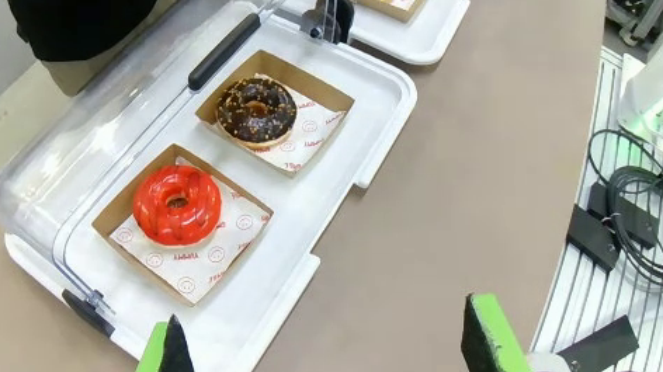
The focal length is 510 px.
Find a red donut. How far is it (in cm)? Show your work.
Position in the image: (177, 201)
Edge pixels: (134, 205), (221, 205)
Size in the image = 221 − 134 = 87 px
True size ≈ 8.9 cm
Depth = focal length × true size / size in the image = 510 × 8.9 / 87 = 52.2 cm
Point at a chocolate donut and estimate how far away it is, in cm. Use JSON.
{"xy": [256, 110], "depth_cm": 58.4}
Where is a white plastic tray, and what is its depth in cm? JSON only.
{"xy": [231, 327], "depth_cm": 47.6}
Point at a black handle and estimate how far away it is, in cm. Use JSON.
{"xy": [246, 28], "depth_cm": 41.7}
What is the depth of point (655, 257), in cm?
68.5
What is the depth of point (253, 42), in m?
0.66
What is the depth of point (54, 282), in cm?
47.3
